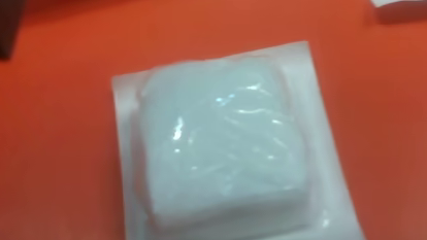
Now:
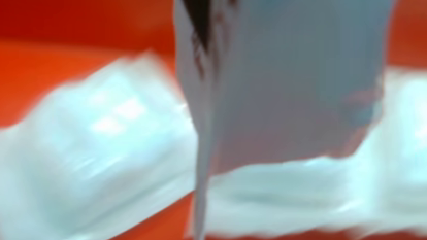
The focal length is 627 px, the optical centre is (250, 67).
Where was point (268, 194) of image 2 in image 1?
out of view
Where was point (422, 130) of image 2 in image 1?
out of view
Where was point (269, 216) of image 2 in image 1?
out of view
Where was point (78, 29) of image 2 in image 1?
out of view
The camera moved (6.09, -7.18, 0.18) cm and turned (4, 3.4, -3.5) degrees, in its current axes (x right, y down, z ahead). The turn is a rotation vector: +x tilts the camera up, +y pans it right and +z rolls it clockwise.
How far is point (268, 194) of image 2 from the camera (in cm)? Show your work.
Match in image 1: out of view, so can't triangulate
Estimated depth: about 23.5 cm
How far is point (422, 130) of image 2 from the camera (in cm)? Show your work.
Match in image 1: out of view, so can't triangulate
Estimated depth: about 24.3 cm
